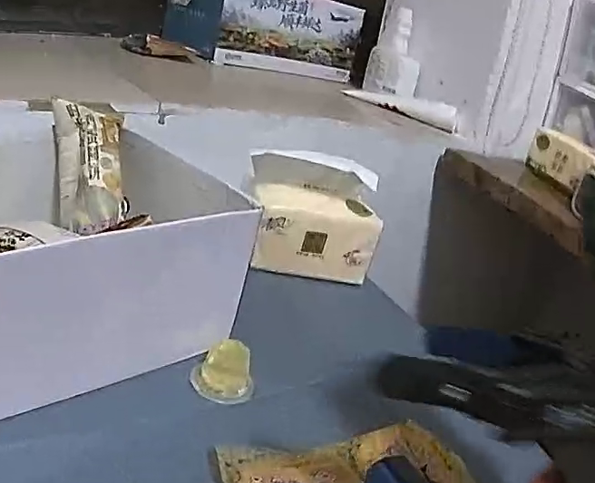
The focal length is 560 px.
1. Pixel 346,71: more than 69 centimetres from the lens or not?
Yes
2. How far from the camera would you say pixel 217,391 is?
It's 37.9 centimetres away.
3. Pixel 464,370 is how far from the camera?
That's 21.7 centimetres.
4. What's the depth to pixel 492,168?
The depth is 81.4 centimetres.
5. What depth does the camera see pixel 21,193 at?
Maybe 44.3 centimetres.
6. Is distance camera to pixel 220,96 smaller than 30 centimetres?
No
